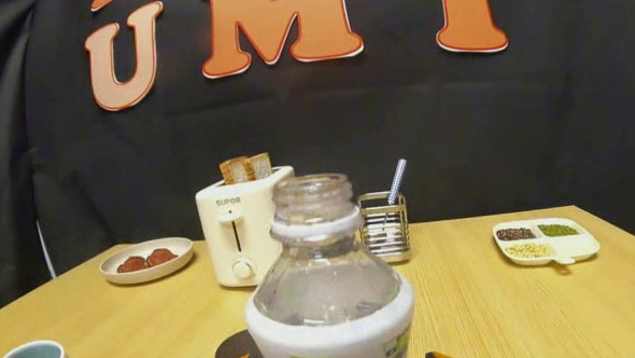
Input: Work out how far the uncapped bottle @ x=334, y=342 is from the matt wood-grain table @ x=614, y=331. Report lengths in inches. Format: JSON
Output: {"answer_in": 11.3}
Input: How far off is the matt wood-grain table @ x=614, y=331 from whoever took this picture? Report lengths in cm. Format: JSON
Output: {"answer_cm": 19.6}
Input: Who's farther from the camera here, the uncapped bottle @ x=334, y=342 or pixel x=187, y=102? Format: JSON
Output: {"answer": "pixel x=187, y=102"}
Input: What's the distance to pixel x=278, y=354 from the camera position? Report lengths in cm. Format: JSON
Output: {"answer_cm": 10.3}
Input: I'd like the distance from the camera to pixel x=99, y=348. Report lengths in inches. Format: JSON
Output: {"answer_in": 12.2}
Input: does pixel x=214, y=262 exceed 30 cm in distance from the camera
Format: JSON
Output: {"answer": true}
